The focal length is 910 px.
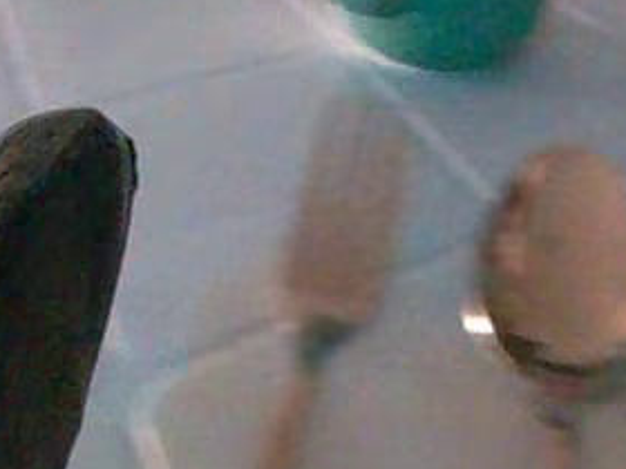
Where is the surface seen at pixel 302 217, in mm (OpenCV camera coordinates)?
(-2, -5, 231)

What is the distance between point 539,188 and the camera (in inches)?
8.43

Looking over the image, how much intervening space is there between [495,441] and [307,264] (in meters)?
0.06

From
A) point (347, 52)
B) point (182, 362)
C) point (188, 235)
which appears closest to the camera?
point (182, 362)

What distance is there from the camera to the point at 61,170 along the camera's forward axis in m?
0.08

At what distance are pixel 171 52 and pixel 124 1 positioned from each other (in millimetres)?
49

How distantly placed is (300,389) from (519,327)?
0.05 meters

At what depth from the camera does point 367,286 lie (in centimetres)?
21.0

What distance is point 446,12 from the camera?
278 mm

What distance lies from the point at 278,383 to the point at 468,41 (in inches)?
5.76

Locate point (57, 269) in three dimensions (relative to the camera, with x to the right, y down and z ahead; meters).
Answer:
(-0.022, 0.003, 0.080)

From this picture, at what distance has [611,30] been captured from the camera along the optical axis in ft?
1.11

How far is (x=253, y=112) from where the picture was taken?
273mm

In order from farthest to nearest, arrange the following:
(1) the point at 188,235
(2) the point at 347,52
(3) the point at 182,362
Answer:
(2) the point at 347,52 → (1) the point at 188,235 → (3) the point at 182,362

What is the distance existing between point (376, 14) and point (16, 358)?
23.5 cm

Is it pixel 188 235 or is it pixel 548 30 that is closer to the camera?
pixel 188 235

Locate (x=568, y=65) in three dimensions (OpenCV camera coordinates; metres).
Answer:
(0.090, -0.059, 0.311)

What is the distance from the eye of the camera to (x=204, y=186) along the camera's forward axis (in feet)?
0.79

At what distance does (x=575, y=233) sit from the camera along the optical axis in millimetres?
206

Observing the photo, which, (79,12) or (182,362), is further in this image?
(79,12)

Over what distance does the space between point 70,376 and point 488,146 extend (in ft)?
0.65

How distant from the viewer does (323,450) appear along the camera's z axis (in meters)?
0.18

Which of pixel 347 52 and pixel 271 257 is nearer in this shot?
pixel 271 257
